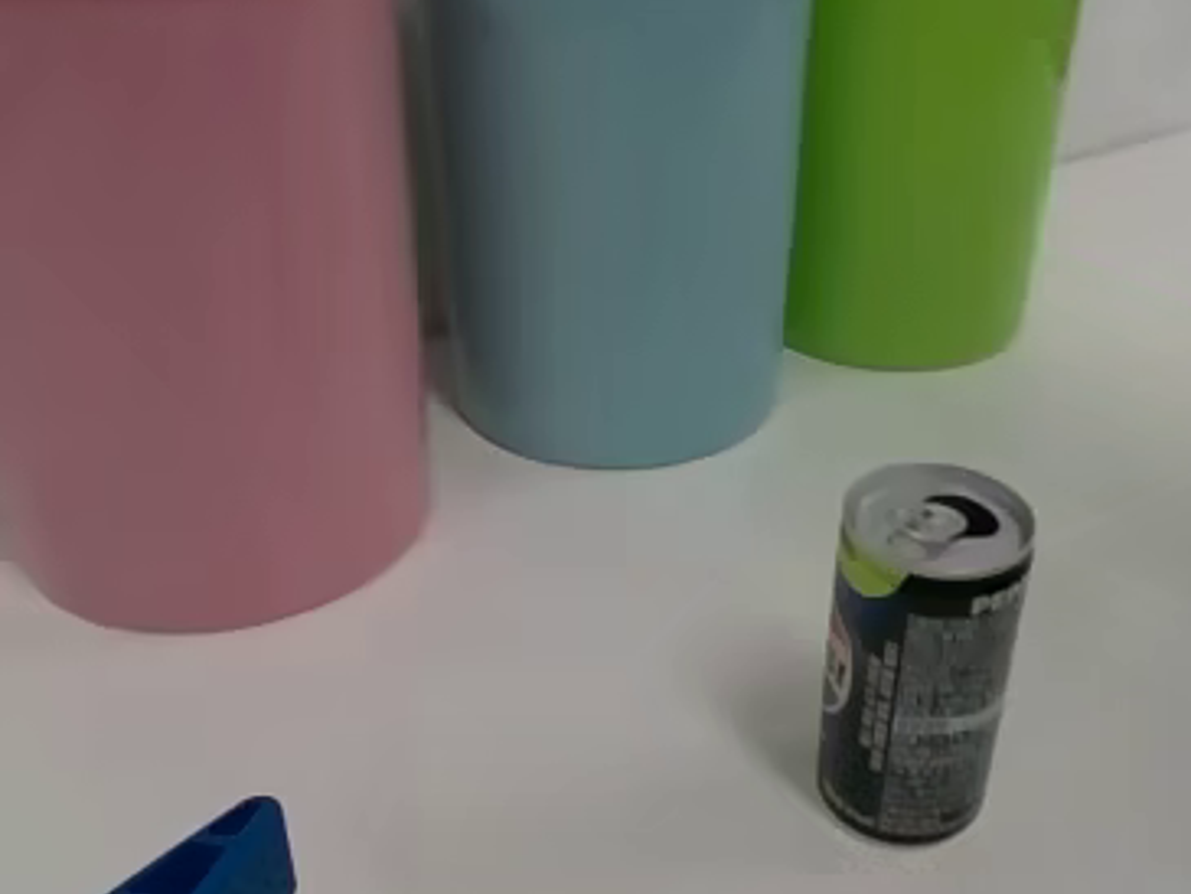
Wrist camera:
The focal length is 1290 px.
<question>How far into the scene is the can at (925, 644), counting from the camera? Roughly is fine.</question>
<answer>approx. 34 centimetres</answer>
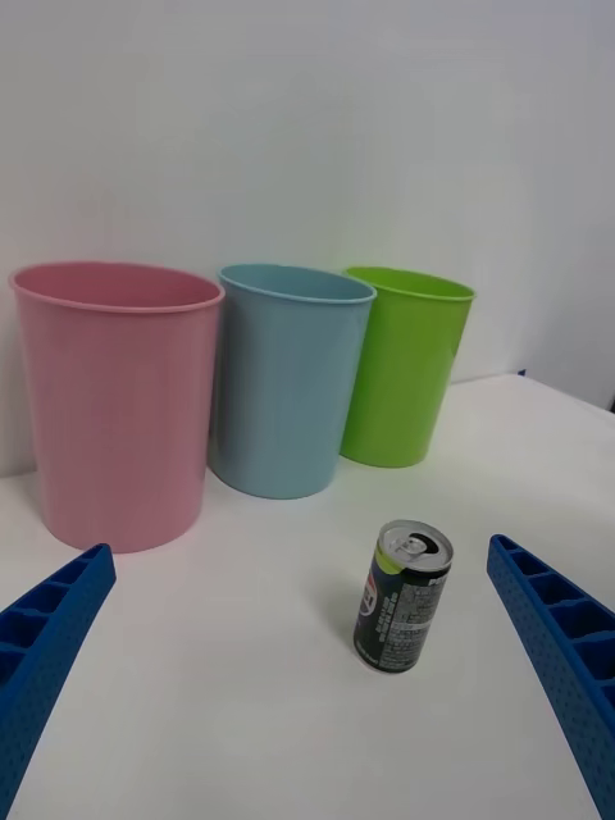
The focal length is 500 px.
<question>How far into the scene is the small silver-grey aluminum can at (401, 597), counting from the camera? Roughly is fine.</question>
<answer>approx. 34 centimetres</answer>
